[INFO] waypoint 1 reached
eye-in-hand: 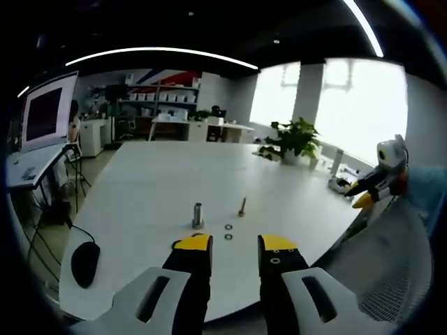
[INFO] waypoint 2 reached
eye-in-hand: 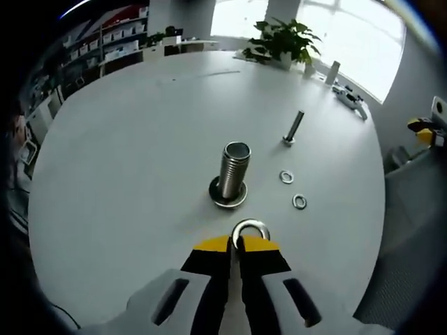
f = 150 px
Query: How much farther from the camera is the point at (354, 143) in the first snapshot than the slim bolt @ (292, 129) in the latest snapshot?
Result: 1.61 m
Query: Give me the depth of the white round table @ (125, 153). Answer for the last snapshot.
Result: 0.17 m
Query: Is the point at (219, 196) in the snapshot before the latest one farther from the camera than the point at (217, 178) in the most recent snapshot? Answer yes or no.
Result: Yes
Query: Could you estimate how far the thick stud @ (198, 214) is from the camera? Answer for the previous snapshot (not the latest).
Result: 0.33 m
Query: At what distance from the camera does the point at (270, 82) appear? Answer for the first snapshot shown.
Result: 3.65 m
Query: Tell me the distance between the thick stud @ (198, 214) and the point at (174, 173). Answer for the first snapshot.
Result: 0.33 m
